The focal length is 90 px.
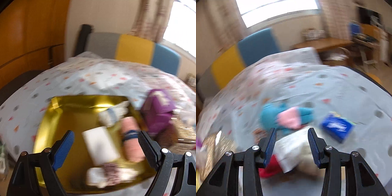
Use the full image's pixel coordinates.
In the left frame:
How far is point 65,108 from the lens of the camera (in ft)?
1.074

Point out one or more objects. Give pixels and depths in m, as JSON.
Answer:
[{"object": "rolled pink towel", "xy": [131, 141], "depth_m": 0.198}, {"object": "shiny gold metal tray", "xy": [49, 120], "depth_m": 0.261}]

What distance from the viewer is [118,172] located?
134mm

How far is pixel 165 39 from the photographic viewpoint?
2.842 ft

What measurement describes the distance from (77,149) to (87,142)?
0.036 meters

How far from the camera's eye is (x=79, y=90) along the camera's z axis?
425mm

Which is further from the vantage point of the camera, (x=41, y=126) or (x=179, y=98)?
(x=179, y=98)

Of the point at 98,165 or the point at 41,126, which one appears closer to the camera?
the point at 98,165

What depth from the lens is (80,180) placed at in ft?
0.470

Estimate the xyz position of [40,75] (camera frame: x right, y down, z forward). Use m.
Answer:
(-0.429, -0.178, 0.587)

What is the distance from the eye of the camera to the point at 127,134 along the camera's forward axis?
0.722ft

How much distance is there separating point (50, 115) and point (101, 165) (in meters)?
0.214

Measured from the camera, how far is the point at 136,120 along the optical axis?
0.265m

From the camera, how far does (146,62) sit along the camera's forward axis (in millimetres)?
853

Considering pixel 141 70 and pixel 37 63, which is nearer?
pixel 141 70

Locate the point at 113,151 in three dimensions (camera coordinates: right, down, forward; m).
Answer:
(0.036, 0.125, 0.192)

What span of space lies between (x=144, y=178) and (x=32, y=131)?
0.358 meters

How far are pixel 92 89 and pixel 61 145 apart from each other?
0.365m
